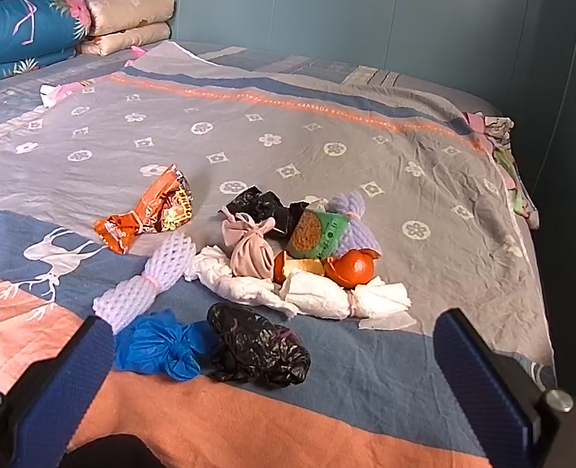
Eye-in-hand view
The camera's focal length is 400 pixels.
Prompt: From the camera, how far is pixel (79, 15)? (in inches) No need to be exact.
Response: 52 inches

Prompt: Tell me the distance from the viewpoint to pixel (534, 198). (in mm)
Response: 1632 millimeters

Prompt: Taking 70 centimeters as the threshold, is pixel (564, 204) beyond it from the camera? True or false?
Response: true

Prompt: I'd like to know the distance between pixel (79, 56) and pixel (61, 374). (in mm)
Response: 1892 millimeters

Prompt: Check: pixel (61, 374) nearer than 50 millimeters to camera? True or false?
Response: false

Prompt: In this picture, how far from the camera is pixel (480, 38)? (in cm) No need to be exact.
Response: 148 centimeters

